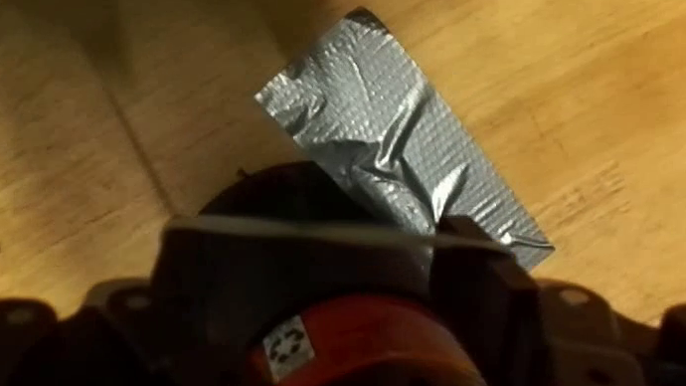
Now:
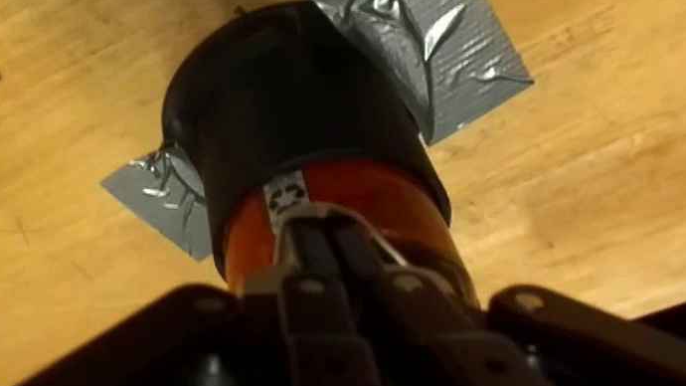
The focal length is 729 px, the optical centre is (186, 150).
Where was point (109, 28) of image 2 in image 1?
[111, 193]
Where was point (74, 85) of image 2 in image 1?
[74, 256]
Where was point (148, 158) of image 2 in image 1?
hidden
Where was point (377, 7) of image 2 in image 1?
[379, 166]
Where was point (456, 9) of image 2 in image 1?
[459, 168]
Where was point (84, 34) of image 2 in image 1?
[85, 200]
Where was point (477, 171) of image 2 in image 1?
hidden
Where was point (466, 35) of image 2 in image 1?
[474, 196]
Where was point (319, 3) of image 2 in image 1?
[320, 163]
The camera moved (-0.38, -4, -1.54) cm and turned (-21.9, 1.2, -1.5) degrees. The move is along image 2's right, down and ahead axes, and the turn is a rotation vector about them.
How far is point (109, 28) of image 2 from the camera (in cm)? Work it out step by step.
In image 1: (111, 193)
Lens distortion: small
Corrected for the turn = (111, 193) rotated by (21.9, -1.2, 1.5) degrees = (94, -97)
Shift in y = -97 - 28 = -125 px
Pixels from centre = -97 - 150 = -247 px
Depth = (focal length · move down - pixels from centre · move ahead) / shift = (729 · (-4) - (-247) · (-1.54)) / (-125) = (-2916 - 380.38) / (-125) = -3296.38 / (-125) = 26.4 cm
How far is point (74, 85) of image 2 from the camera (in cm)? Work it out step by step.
In image 1: (74, 256)
Lens distortion: small
Corrected for the turn = (74, 256) rotated by (21.9, -1.2, 1.5) degrees = (57, -30)
Shift in y = -30 - 85 = -115 px
Pixels from centre = -30 - 150 = -180 px
Depth = (focal length · move down - pixels from centre · move ahead) / shift = (729 · (-4) - (-180) · (-1.54)) / (-115) = (-2916 - 277.2) / (-115) = -3193.2 / (-115) = 27.8 cm
